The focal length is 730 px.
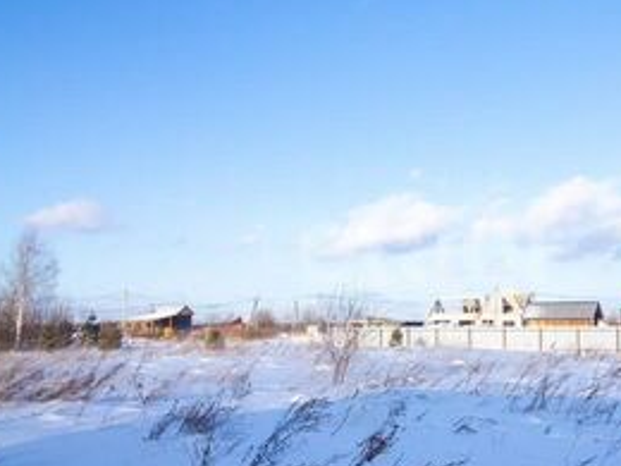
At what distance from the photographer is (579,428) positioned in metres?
6.56

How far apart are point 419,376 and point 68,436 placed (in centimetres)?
557

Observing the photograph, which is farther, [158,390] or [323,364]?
[323,364]

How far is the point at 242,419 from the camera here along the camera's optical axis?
23.3 feet

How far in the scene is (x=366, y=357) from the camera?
14394mm

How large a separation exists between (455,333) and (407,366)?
1088 inches

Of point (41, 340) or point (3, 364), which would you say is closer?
point (3, 364)

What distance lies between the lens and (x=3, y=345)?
735 inches

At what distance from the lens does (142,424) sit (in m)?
6.90

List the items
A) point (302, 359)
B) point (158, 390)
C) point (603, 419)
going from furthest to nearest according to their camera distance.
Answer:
point (302, 359)
point (158, 390)
point (603, 419)

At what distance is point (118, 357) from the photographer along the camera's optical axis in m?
15.7

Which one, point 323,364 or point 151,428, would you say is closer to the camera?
point 151,428

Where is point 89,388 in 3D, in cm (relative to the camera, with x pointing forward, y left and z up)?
(915, 253, -185)

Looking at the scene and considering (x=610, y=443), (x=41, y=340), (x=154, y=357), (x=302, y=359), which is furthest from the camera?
(x=41, y=340)

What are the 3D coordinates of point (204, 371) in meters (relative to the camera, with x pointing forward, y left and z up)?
(13.01, 1.74, -2.40)

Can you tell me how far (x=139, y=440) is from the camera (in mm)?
6142

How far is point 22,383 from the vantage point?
9.17m

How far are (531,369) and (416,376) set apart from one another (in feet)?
9.44

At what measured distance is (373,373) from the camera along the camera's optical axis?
38.0 feet

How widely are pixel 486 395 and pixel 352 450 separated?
380 cm

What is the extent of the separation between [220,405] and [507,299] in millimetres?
55371

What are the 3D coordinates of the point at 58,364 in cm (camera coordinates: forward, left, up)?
(1251, 394, -212)

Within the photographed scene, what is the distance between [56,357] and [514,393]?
8.53 meters
